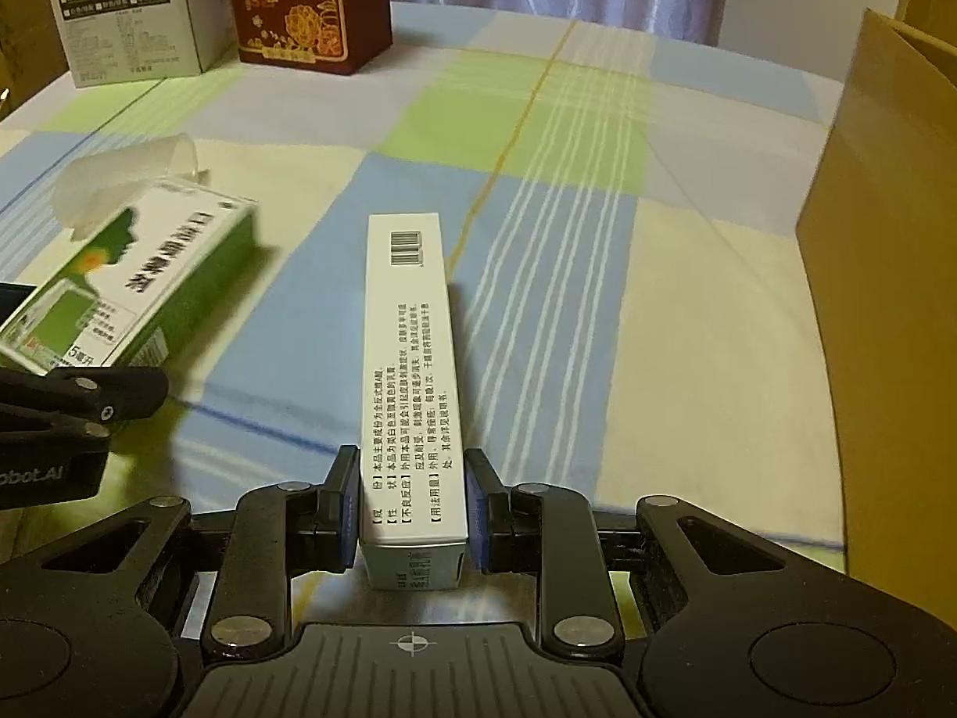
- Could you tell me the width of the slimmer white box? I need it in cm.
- 2.3 centimetres
